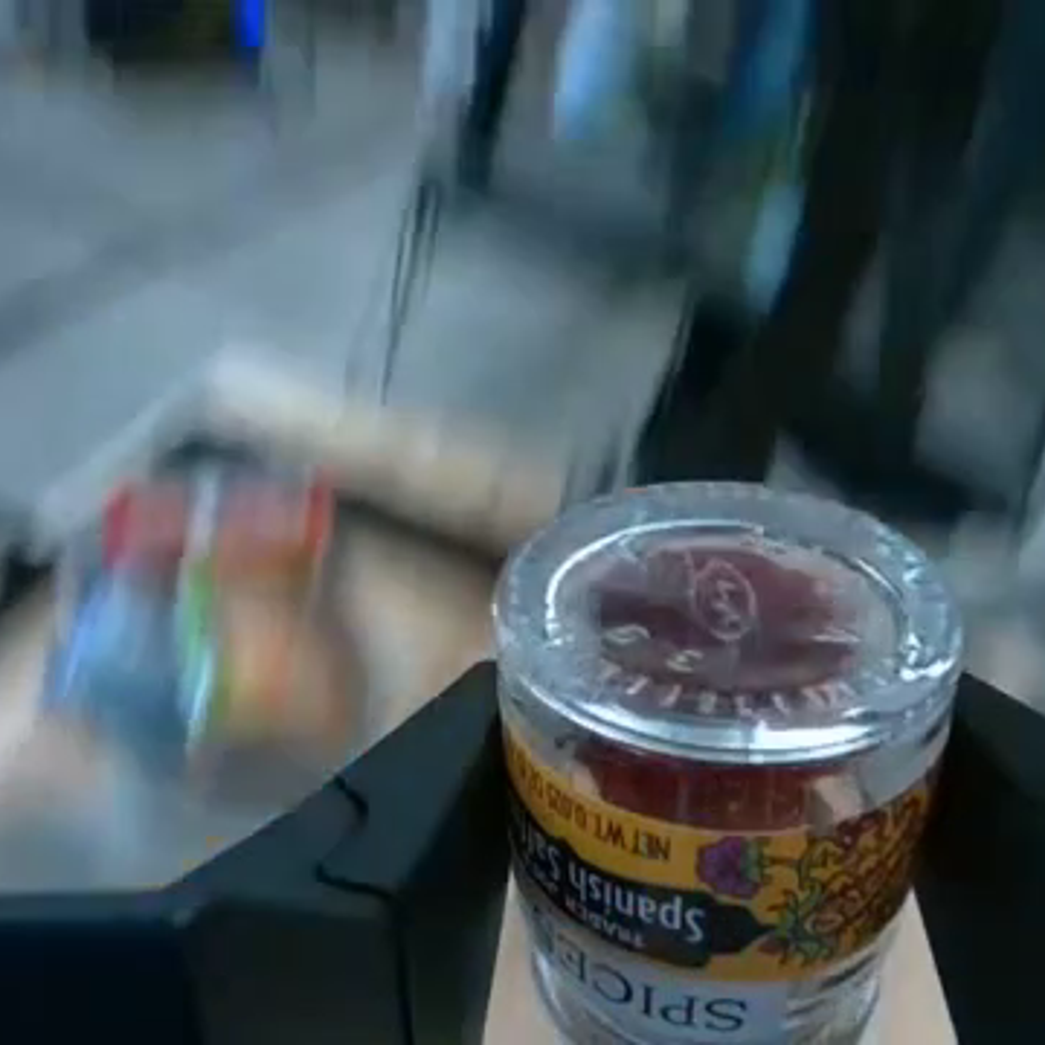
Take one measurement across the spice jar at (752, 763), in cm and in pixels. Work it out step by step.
Real span ≈ 3.6 cm
Opposite edges: (509, 763), (939, 763)
Span in the image = 939 - 509 = 430 px
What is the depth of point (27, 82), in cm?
355.3
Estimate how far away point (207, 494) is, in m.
0.485
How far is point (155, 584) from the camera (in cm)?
45.0
